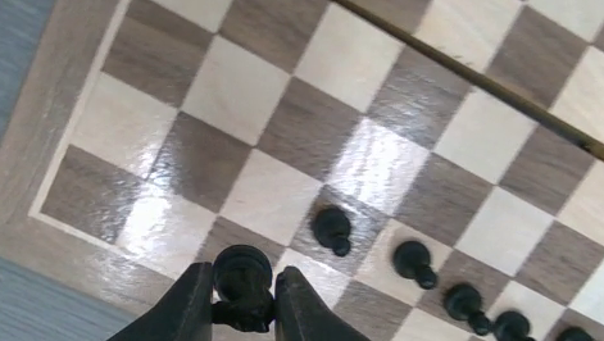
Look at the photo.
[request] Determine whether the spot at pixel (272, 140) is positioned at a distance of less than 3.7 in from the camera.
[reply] No.
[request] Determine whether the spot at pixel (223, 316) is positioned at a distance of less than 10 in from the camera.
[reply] Yes.
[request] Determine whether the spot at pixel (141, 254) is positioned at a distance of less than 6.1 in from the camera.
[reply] No.
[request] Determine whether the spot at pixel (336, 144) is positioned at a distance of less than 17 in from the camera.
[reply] Yes.
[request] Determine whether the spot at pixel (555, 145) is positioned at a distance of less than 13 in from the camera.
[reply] Yes.
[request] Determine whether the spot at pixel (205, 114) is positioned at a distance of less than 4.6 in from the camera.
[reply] No.
